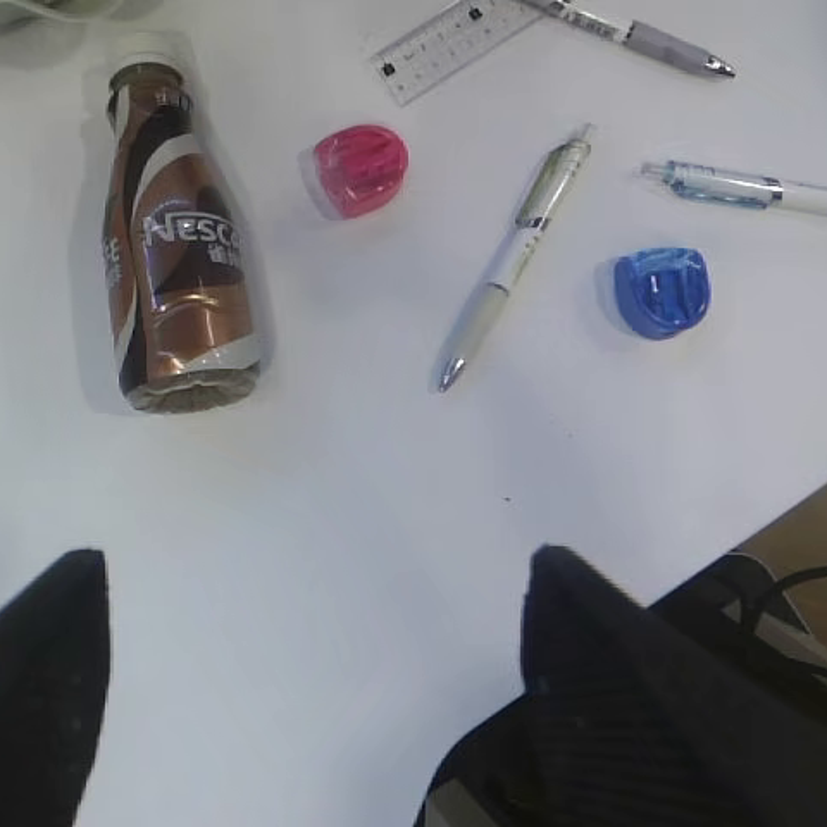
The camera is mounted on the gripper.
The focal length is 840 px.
Operator: To center the gripper on the coffee bottle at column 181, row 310, go left or right?
Options: right | left
Robot: left
Operator: Could you estimate how far the coffee bottle is from the camera?
Options: 155.2 cm | 71.5 cm | 32.9 cm
Robot: 32.9 cm
